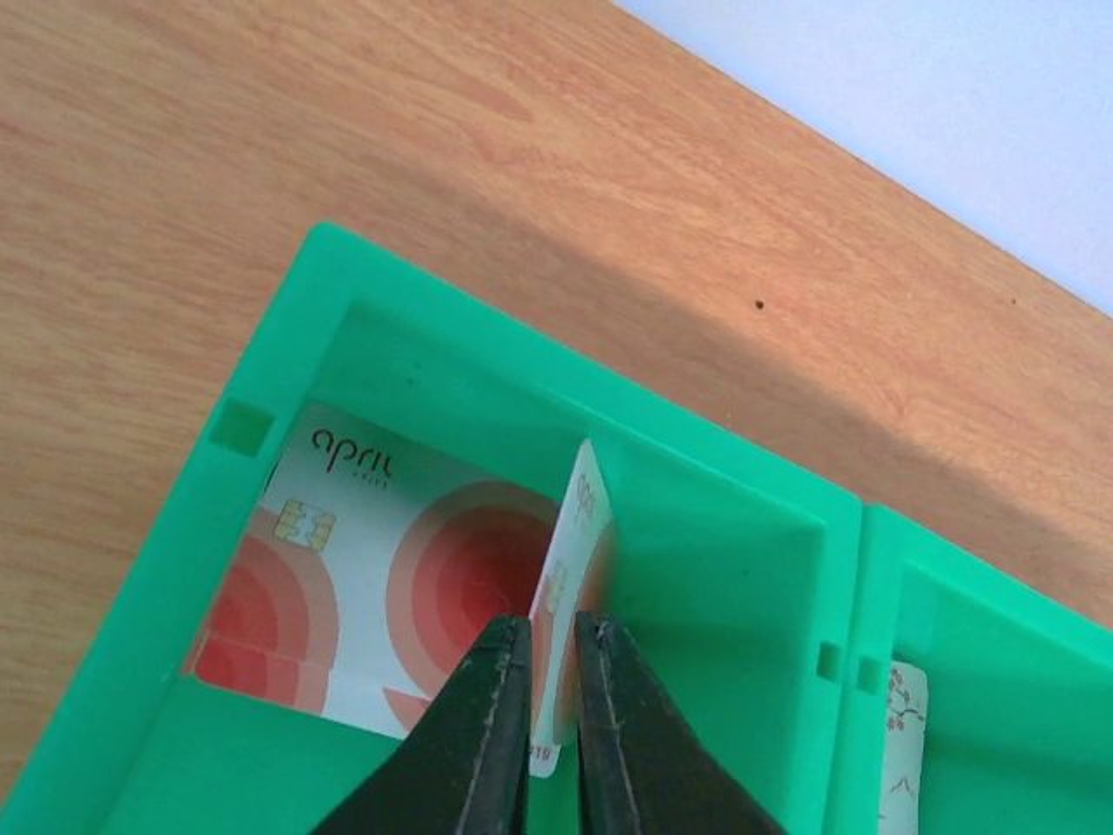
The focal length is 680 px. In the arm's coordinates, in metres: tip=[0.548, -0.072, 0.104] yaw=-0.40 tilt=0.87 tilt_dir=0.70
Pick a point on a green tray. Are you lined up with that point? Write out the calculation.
Green tray: pixel (771, 595)
Going straight down, the gripper lands at: (414, 638)
Error right in the picture ≈ 0.061 m
Error up in the picture ≈ 0.010 m
Picture right, in the arm's axes = (cos(yaw), sin(yaw)) = (cos(-0.40), sin(-0.40)) = (0.921, -0.389)
Picture up, in the arm's axes = (-sin(yaw), cos(yaw)) = (0.389, 0.921)
Move = error right × picture right + error up × picture up = 0.061 × (0.921, -0.389) + 0.010 × (0.389, 0.921) = (0.060, -0.015) m
Target = tip + move = (0.548, -0.072) + (0.060, -0.015) = (0.608, -0.087) m
Distance to move = √(0.060² + (-0.015)²) = 0.062 m
Lined up (within 0.02 m)? 0.062 ≥ 0.02, so no
